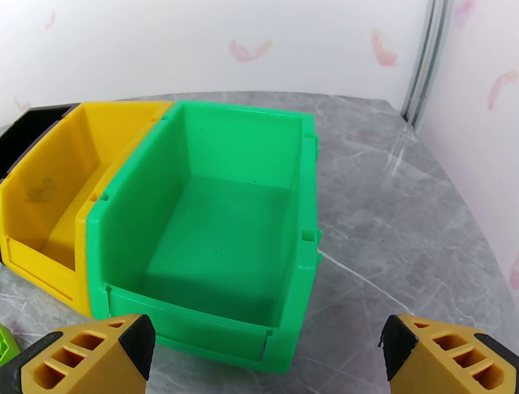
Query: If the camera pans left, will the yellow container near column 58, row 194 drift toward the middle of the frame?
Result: yes
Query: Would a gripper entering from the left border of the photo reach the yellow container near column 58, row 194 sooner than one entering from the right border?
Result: yes
